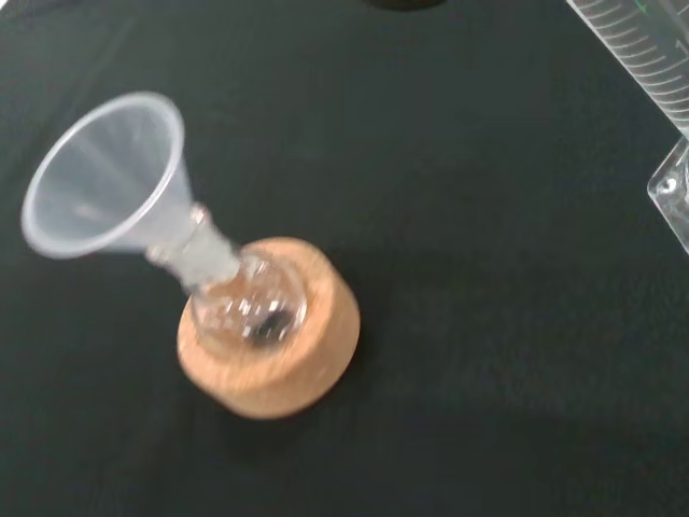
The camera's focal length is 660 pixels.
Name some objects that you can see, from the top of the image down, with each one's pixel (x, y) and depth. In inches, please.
- clear plastic funnel: [116, 180], 9.1 in
- clear plastic part: [116, 181], 9.1 in
- round wooden base: [281, 380], 10.5 in

